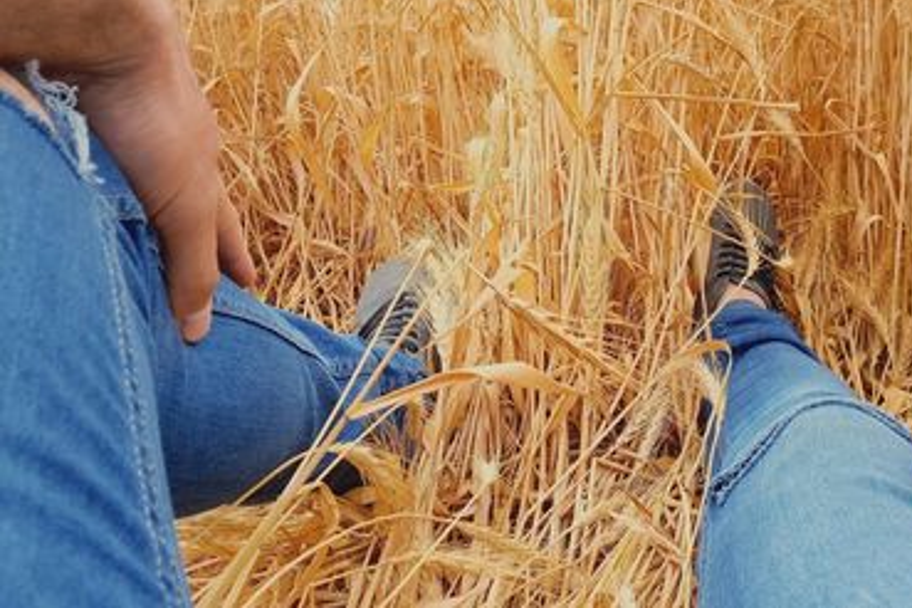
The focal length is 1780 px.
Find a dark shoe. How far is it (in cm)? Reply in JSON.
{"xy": [742, 245], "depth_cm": 278.9}
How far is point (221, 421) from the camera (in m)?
2.13
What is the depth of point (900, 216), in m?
2.89
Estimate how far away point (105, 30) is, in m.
1.75
